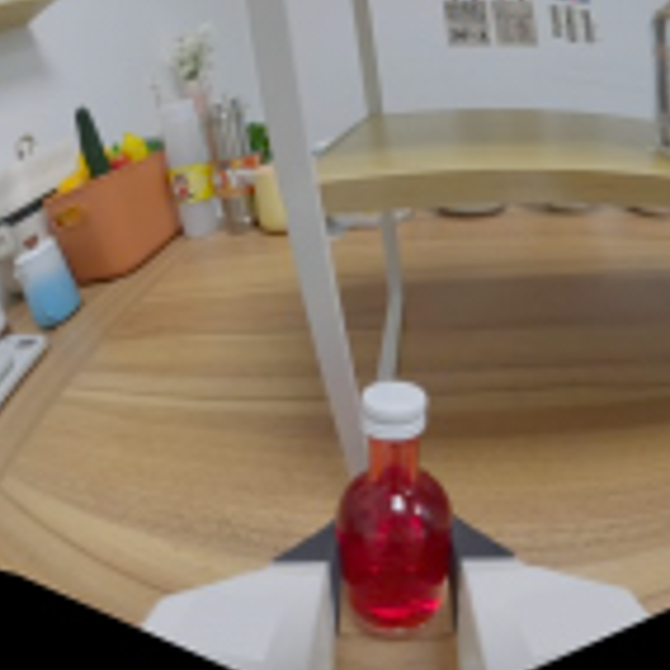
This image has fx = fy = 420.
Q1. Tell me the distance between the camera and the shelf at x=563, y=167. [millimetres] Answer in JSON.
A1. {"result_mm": 94}

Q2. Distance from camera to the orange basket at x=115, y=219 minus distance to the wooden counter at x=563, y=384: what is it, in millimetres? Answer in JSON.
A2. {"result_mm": 257}

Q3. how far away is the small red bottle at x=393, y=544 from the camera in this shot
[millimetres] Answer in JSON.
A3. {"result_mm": 103}

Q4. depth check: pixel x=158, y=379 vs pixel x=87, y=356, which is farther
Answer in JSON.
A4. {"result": "pixel x=87, y=356"}

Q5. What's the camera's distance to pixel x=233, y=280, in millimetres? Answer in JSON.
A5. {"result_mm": 450}

